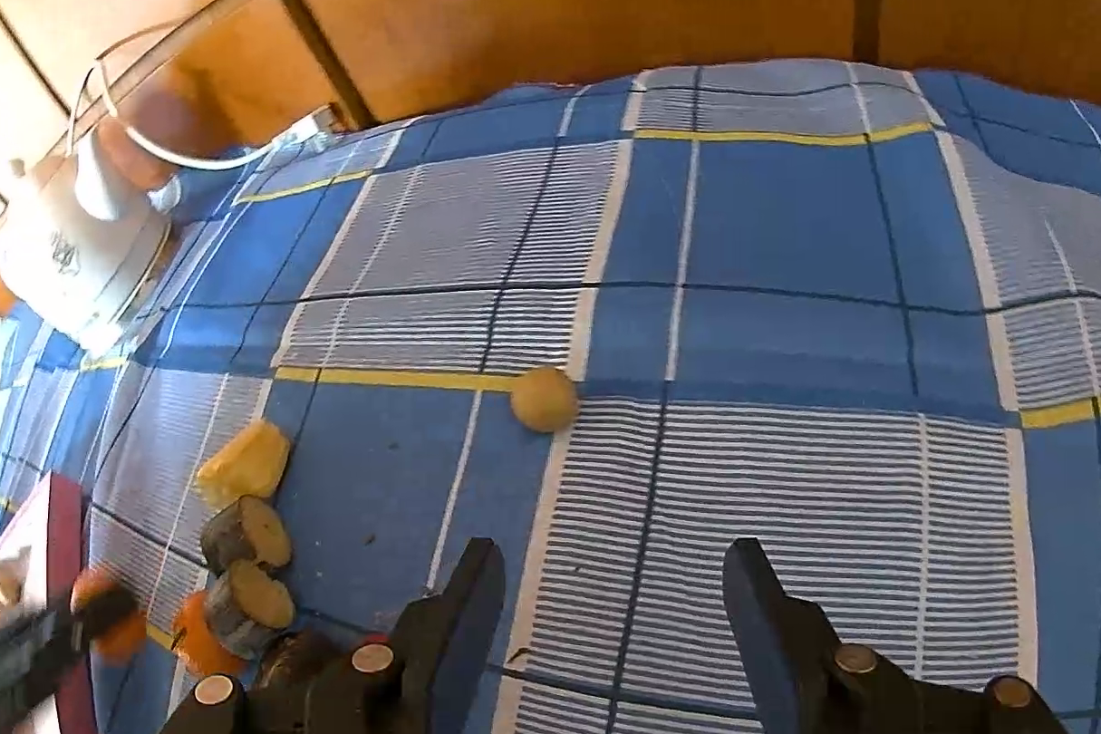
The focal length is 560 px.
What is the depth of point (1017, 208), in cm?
19.2
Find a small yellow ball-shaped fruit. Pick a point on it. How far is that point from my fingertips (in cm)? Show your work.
Where the fingertips would meet: at (616, 555), depth ≈ 12.9 cm
Small yellow ball-shaped fruit: at (545, 400), depth ≈ 20.1 cm
Forward = object depth - fingertip depth = 20.1 - 12.9 = 7.2 cm
Right of the fingertips ≈ -2.5 cm
Down from the fingertips ≈ -3.7 cm
Total distance = √(forward² + right² + down²) = √(7.2² + (-2.5)² + (-3.7)²) = 8.5 cm
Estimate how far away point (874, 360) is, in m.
0.19
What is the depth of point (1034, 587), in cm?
13.9
